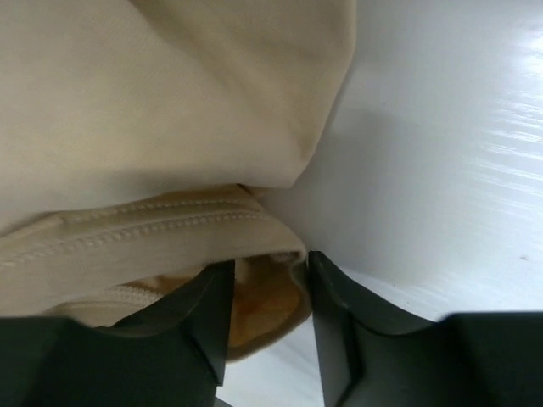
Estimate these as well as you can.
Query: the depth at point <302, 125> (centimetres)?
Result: 11.3 centimetres from the camera.
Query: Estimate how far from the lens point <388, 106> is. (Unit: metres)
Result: Approximately 0.110 metres.
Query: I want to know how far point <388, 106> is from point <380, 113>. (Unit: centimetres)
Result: They're about 0.3 centimetres apart.
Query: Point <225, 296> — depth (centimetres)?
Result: It's about 11.1 centimetres away.
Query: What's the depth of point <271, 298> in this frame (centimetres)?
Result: 13.9 centimetres or so.
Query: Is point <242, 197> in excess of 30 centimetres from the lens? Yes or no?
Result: no
